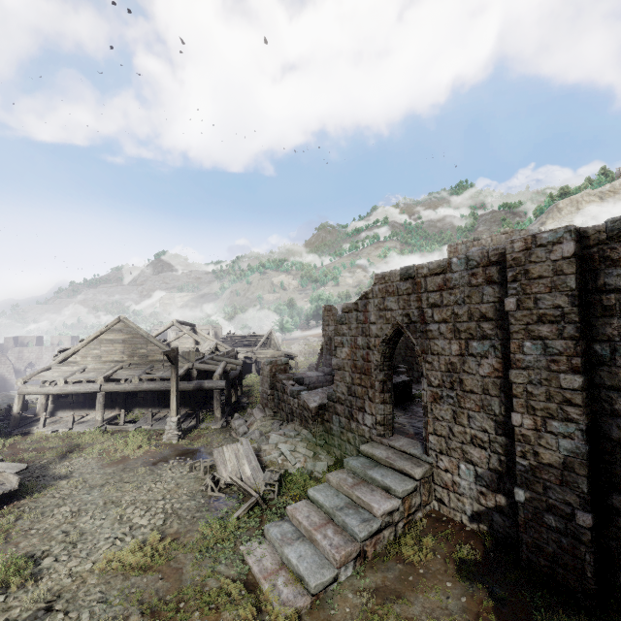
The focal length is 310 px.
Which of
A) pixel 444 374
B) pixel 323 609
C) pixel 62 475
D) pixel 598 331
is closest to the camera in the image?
pixel 598 331

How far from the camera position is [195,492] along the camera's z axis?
11023 millimetres

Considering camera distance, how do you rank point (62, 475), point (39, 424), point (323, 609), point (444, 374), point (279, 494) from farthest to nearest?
point (39, 424)
point (62, 475)
point (279, 494)
point (444, 374)
point (323, 609)

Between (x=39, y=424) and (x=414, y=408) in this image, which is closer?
(x=414, y=408)

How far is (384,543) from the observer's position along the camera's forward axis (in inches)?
317

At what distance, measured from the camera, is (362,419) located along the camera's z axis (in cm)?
1180

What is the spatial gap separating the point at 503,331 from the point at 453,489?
4673mm

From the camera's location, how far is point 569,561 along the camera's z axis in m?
6.24

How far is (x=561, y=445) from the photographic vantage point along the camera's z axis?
636cm

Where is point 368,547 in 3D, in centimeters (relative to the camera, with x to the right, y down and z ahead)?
(144, 591, 773)

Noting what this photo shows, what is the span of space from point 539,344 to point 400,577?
6.13 meters

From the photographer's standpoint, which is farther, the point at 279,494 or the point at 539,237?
the point at 279,494

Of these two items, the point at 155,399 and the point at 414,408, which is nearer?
the point at 414,408

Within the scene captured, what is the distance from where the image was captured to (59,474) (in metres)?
12.4

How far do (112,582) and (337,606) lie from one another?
5167 mm

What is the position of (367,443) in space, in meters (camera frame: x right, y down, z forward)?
(2.00, 4.71, 10.96)

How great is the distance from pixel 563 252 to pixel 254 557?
1006 centimetres

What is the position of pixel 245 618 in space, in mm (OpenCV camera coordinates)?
(-1309, 6248, 6297)

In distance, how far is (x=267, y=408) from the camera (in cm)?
1770

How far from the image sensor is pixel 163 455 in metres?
14.2

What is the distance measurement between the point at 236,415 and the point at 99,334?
10596 millimetres

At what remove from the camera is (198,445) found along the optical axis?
15320mm

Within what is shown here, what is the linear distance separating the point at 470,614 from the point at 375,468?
391cm
